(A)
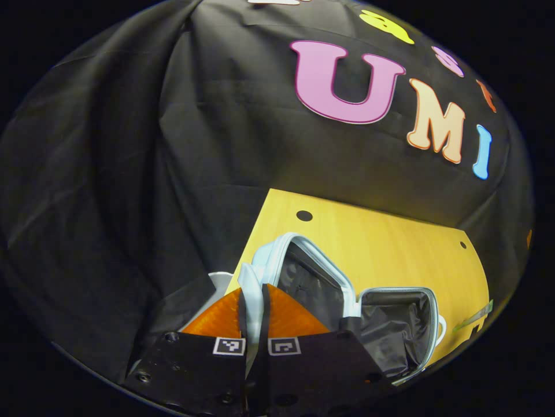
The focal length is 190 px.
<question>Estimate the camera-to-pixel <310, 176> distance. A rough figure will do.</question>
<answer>633mm</answer>
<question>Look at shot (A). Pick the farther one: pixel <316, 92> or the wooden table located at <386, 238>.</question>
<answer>the wooden table located at <386, 238></answer>
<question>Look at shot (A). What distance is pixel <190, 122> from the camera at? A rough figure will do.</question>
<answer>507mm</answer>
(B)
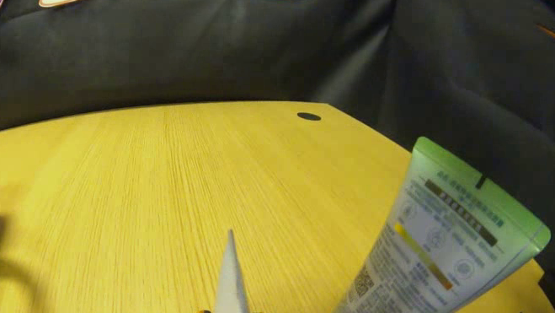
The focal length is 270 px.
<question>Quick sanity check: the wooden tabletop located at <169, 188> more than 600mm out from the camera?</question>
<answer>no</answer>
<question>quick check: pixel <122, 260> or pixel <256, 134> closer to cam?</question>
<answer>pixel <122, 260></answer>
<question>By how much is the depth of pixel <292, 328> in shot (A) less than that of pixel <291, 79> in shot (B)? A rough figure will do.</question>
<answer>590mm</answer>
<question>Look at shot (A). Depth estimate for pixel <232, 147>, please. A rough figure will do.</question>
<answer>596mm</answer>
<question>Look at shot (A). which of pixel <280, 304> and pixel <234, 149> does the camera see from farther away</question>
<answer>pixel <234, 149></answer>
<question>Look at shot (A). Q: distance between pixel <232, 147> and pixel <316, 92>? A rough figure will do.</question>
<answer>349mm</answer>
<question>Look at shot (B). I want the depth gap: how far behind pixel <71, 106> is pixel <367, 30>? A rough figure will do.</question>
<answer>175mm</answer>
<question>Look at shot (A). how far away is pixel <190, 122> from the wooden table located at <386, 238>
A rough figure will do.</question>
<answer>787mm</answer>
